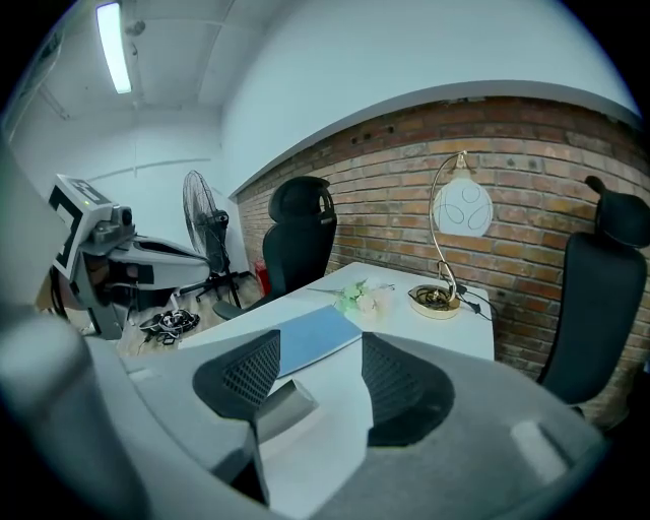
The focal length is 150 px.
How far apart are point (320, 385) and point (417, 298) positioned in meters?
0.338

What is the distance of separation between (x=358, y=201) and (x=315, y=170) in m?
0.379

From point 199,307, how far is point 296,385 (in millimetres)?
2266

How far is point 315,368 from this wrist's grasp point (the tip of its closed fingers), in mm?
223

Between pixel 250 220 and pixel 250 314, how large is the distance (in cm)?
188.1

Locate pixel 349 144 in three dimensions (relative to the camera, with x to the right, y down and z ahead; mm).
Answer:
(134, -577, 687)

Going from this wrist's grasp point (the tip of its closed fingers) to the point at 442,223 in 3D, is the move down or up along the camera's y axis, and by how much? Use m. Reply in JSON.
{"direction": "up", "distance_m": 0.125}

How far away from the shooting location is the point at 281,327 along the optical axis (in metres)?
0.370

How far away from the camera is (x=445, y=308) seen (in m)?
0.336

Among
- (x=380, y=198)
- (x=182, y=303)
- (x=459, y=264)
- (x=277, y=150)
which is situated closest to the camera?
(x=459, y=264)

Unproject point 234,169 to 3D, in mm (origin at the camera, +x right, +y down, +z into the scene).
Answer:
(-1132, -1123, 1659)

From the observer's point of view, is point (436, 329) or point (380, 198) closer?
point (436, 329)

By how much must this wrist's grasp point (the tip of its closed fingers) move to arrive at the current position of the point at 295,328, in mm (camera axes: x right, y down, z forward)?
(-64, 123, 257)

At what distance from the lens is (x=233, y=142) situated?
1.532 metres

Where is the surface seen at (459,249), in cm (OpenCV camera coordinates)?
(51.2, -3.2, 47.7)

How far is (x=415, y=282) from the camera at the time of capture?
53.7 centimetres

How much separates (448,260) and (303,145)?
0.952 m

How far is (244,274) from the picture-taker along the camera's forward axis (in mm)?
2695

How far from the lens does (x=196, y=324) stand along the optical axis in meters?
1.416

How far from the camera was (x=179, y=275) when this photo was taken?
0.125m

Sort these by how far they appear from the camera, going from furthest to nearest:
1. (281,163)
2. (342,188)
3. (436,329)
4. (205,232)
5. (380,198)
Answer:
(281,163) → (205,232) → (342,188) → (380,198) → (436,329)

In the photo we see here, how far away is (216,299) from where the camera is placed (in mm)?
1946

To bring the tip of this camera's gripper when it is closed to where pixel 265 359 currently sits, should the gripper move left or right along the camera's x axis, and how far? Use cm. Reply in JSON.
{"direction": "left", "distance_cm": 2.8}

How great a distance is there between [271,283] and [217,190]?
2546mm

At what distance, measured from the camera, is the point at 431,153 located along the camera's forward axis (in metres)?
0.456

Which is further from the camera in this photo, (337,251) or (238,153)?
(238,153)

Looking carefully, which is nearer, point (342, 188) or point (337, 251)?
point (342, 188)
